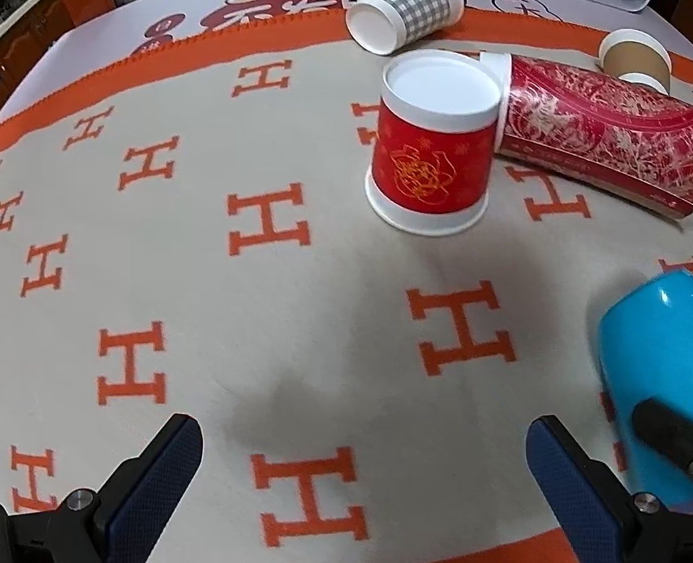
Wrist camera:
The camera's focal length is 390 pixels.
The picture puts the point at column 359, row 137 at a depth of 24.0cm.
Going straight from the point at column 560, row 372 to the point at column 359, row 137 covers 18.5cm.
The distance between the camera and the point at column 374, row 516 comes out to 14.4cm.
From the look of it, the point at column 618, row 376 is 13.7cm from the camera.
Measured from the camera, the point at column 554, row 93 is 16.9cm away.
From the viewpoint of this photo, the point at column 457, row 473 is 15.0cm away.
